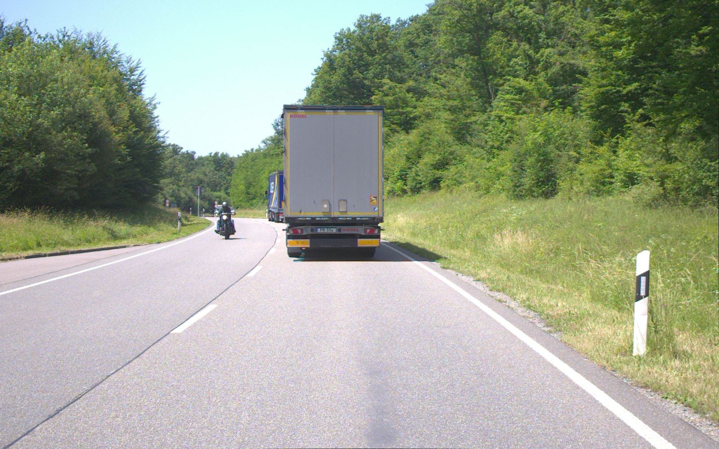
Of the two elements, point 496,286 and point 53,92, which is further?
point 53,92

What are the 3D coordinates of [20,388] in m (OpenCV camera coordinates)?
(-2.76, 1.37, 10.50)

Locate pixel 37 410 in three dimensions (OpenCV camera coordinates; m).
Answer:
(-2.34, 1.38, 9.39)

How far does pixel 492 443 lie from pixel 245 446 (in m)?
1.58

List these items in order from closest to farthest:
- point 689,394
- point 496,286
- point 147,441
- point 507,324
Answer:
point 147,441
point 689,394
point 507,324
point 496,286

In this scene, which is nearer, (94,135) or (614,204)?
(614,204)

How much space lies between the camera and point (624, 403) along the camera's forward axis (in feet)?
32.2

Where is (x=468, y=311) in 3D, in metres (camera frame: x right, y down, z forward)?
(1.55, 1.27, 17.85)

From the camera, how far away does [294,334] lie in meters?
14.8

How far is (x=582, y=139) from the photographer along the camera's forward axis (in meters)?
55.3

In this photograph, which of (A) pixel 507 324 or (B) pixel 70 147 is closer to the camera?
(A) pixel 507 324

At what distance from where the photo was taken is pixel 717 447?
8.09 m

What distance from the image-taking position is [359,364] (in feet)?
39.7

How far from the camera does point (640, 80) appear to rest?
176 feet

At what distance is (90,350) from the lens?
43.5 ft

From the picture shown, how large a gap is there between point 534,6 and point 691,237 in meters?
49.8

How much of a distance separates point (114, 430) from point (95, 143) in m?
50.8

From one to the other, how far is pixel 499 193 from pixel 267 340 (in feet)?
192

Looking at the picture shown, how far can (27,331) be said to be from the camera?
1509cm

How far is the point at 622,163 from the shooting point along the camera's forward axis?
148ft

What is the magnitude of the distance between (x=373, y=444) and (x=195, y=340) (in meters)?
6.41

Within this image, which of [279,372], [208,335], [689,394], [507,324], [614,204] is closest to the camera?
[689,394]

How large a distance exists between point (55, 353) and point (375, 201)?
761 inches
